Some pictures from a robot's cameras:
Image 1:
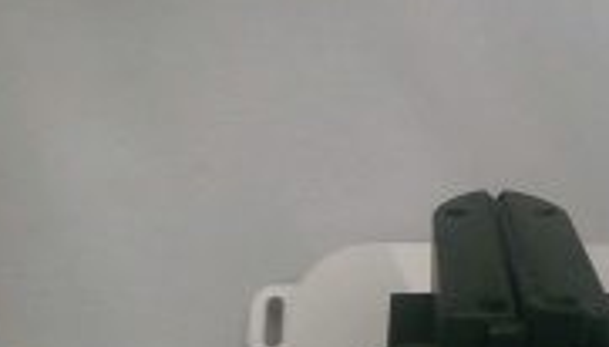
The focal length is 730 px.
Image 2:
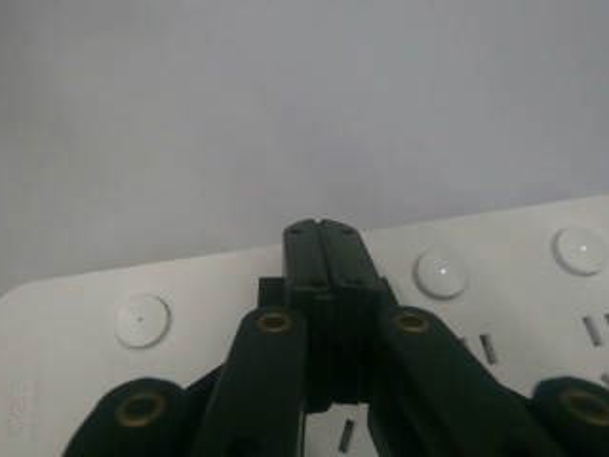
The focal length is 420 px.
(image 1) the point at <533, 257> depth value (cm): 8
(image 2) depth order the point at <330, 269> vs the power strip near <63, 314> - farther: power strip near <63, 314>
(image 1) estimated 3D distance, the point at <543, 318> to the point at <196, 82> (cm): 14
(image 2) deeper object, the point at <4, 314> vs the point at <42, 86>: point at <42, 86>
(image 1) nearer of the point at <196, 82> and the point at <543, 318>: point at <543, 318>
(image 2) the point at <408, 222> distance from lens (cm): 16
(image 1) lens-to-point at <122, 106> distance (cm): 19
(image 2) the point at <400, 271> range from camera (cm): 12
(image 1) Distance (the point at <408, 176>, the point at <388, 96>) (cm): 2
